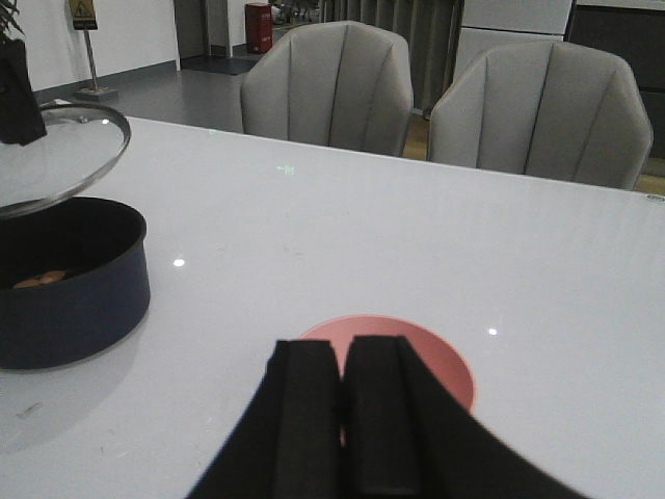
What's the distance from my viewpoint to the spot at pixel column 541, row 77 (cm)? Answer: 124.1 cm or so.
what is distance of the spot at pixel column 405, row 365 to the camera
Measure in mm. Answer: The spot at pixel column 405, row 365 sits about 96 mm away.
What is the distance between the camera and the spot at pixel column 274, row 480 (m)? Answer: Depth: 0.068 m.
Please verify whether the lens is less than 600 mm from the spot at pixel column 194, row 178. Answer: no
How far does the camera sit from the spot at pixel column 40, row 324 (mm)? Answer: The camera is 405 mm from the spot at pixel column 40, row 324.
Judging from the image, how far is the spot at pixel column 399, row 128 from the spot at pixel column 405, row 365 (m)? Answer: Just about 1.232 m.
